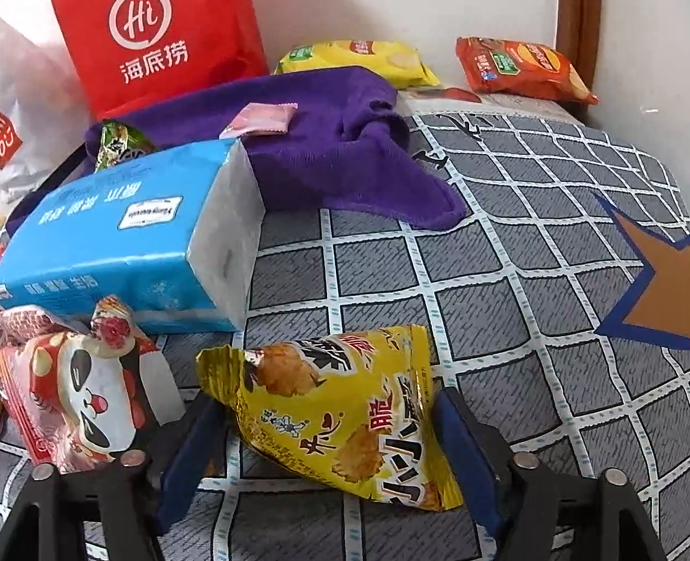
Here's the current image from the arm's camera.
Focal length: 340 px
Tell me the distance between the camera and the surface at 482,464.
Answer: Roughly 6.9 centimeters.
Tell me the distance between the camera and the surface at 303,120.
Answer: Roughly 27.6 centimeters.
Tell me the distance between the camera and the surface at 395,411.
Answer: Roughly 10.0 centimeters.
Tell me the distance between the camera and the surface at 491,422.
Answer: Roughly 10.9 centimeters.
